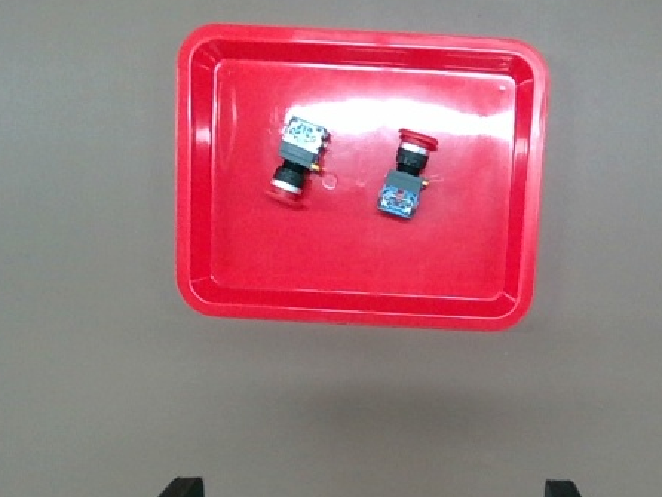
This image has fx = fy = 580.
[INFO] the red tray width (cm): 32.8
